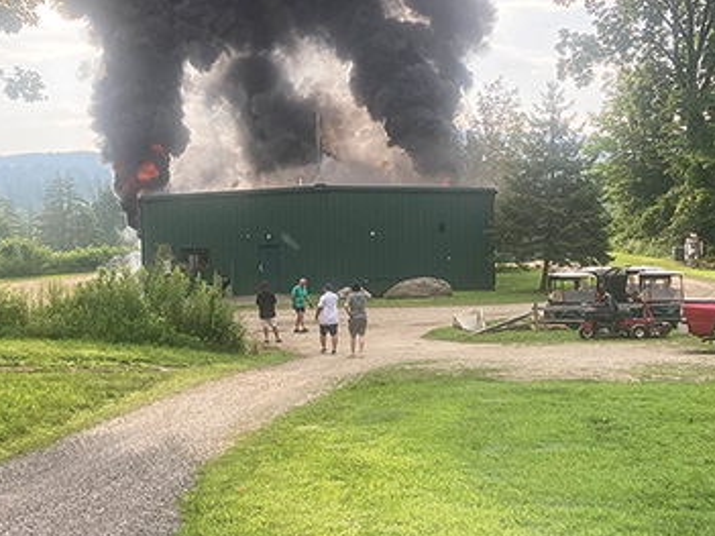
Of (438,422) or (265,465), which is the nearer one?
(265,465)

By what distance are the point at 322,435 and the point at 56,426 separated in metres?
3.42

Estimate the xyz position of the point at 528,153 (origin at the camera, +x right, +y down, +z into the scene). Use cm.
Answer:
(687, -464, 3644)

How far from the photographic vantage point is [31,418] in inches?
433

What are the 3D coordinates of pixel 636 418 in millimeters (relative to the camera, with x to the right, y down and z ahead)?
(3211, 1741, 10561)

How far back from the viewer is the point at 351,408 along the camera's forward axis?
1186 cm

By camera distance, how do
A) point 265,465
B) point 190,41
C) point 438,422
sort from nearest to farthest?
point 265,465 → point 438,422 → point 190,41

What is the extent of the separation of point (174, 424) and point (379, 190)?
25.0 meters

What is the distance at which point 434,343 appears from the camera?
67.7 ft

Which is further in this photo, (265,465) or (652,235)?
(652,235)

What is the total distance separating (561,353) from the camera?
18184mm

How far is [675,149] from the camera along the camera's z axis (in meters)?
50.9

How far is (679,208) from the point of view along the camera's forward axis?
49.1 meters

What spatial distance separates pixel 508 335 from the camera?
71.8 feet

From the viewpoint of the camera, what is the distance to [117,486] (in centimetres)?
813

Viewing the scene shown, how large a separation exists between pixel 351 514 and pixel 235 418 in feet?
15.5

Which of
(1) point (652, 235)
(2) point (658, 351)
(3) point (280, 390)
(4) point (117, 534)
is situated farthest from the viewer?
(1) point (652, 235)

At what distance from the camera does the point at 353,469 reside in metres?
8.30

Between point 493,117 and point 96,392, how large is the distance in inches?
2441

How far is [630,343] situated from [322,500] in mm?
14586

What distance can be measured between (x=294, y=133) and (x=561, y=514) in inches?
1282

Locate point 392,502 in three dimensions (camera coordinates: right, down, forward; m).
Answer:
(0.26, 1.86, 7.14)

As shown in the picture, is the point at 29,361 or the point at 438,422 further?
the point at 29,361
